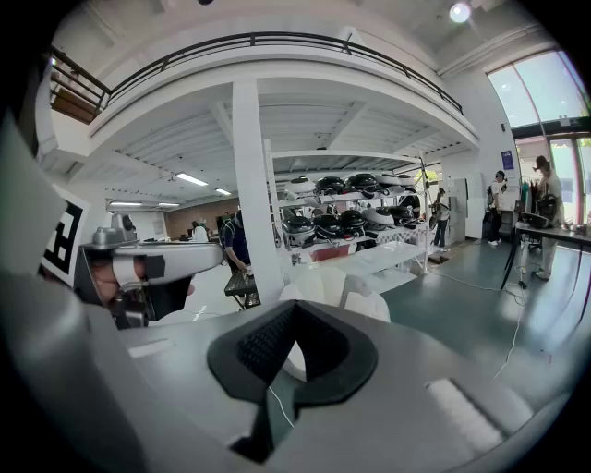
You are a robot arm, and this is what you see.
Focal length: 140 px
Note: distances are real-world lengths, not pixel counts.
The direct distance between the spot at (220, 122) and the spot at (221, 156) works out to 4.8 feet.
The direct distance between the spot at (318, 133) and the spot at (384, 151) works out to 7.0 feet.
The direct distance between the spot at (351, 240) and the spot at (319, 196) works out to 1.7 feet.
The estimated depth of the spot at (319, 196) from the camera is 3.8 feet.
The camera sees the spot at (221, 156) at a depth of 9.0 feet.
